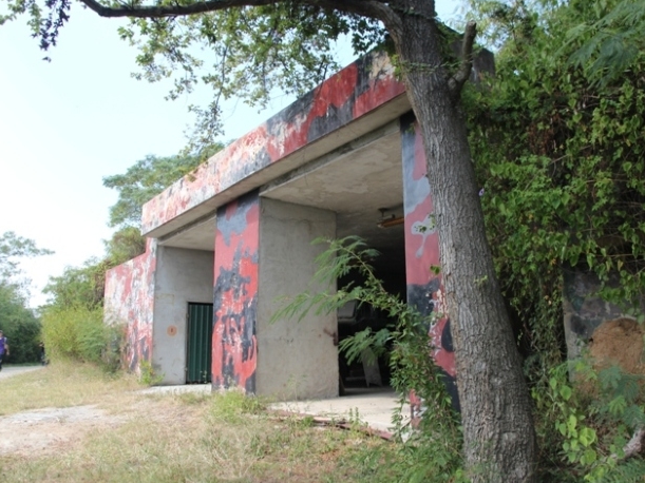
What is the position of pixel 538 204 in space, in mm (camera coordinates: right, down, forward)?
(1406, -243, 3538)

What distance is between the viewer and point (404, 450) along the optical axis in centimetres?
343

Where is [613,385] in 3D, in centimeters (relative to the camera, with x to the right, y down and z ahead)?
(146, 72, 273)

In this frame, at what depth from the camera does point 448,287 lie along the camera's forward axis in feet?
10.4

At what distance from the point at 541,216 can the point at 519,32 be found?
199 cm

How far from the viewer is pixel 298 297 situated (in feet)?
11.2

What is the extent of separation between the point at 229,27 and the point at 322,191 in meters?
2.51

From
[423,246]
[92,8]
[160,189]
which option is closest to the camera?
[92,8]

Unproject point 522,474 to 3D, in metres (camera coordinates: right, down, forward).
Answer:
(1.04, 1.21, 2.82)

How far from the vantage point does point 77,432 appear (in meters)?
5.77

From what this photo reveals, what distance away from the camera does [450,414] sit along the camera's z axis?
333 centimetres

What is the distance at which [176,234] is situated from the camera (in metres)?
10.2

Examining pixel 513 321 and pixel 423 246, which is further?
pixel 423 246

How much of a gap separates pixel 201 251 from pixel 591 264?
9081 millimetres

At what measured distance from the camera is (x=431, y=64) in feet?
11.4

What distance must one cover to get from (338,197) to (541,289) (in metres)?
3.99

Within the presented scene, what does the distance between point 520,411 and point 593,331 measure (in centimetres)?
119

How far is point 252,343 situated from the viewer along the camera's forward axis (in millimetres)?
7144

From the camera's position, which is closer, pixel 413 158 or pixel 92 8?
pixel 92 8

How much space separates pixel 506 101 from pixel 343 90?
192cm

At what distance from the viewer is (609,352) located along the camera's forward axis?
364 cm

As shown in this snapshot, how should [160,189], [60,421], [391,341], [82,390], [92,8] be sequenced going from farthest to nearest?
[160,189] > [82,390] > [60,421] > [92,8] > [391,341]

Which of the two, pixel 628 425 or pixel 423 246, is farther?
pixel 423 246
